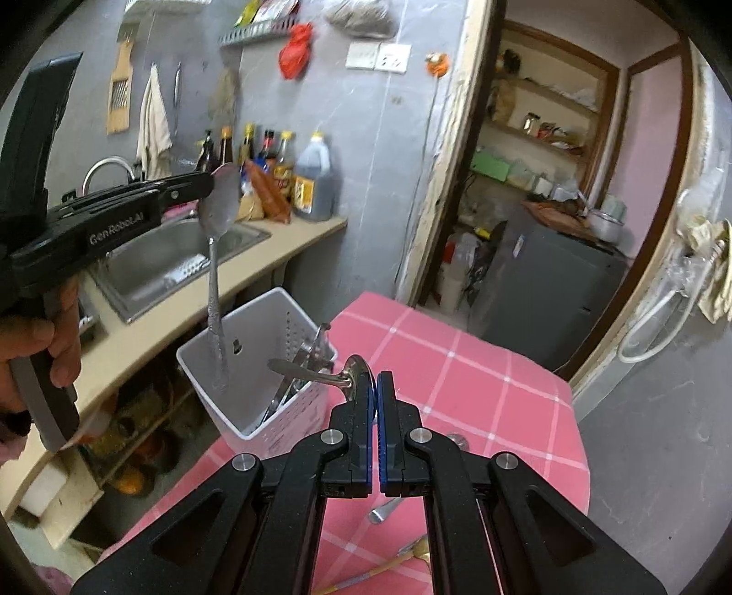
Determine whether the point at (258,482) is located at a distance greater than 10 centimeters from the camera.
no
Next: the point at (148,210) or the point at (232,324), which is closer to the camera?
the point at (148,210)
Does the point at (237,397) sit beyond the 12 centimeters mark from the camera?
yes
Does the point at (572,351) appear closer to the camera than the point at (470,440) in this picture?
no
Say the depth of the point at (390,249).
82.8 centimeters
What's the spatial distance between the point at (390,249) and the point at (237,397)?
65.9 centimeters
